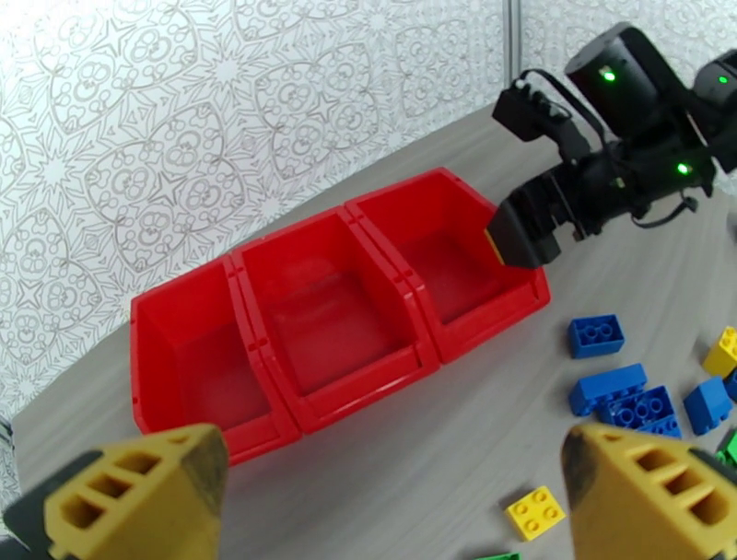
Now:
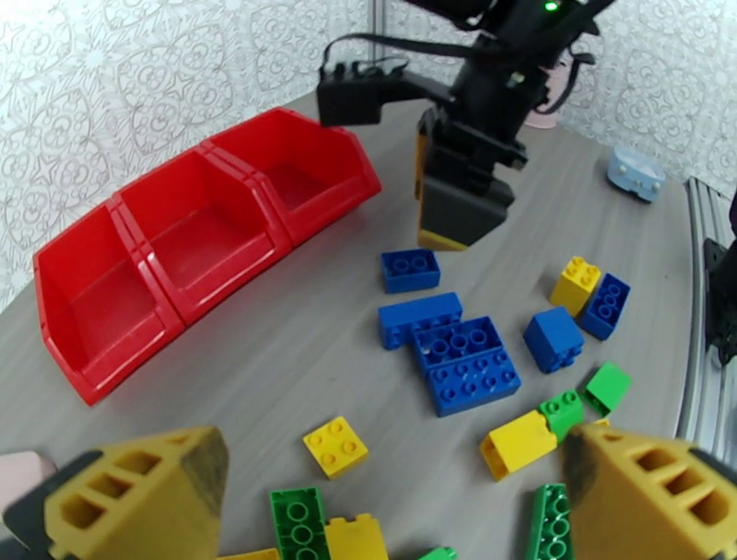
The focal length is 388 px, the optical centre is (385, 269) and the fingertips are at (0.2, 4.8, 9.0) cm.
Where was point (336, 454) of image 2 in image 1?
[539, 520]
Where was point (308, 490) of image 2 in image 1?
[511, 555]
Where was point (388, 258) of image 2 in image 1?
[579, 324]
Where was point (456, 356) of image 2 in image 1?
[639, 425]
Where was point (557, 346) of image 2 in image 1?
[714, 415]
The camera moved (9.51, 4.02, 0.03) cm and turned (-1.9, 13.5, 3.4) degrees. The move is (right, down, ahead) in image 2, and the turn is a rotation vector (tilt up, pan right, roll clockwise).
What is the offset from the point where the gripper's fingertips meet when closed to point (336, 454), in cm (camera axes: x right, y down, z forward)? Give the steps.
In image 1: (539, 520)
Lens distortion: too large to triangulate
Depth ~ 22.7 cm
Right of the camera ~ -3.1 cm
Down from the camera ~ 11.9 cm
From the fingertips = (right, down, depth) - fingertips = (-3.1, 11.9, 22.7) - (0.2, 4.8, 9.0) = (-3.3, 7.1, 13.7) cm
Between the fingers? no
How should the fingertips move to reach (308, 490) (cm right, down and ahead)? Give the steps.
In image 1: (511, 555)
Lens distortion: too large to triangulate
Depth ~ 20.8 cm
Right of the camera ~ -4.8 cm
Down from the camera ~ 13.9 cm
From the fingertips = (right, down, depth) - fingertips = (-4.8, 13.9, 20.8) - (0.2, 4.8, 9.0) = (-5.0, 9.1, 11.8) cm
Between the fingers? no
